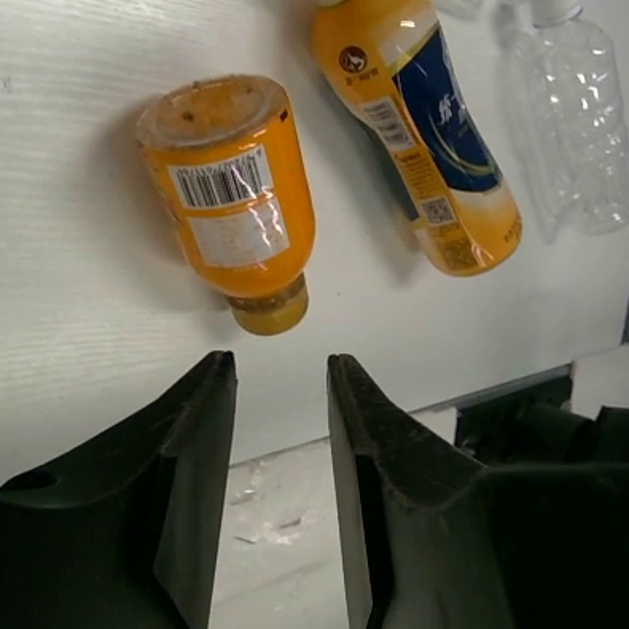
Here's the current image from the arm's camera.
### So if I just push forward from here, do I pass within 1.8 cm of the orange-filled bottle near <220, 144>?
nope

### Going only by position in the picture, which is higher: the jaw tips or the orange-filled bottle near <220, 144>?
the orange-filled bottle near <220, 144>

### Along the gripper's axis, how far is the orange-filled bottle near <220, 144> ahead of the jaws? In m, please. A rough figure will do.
0.11 m

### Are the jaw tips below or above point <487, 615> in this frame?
above

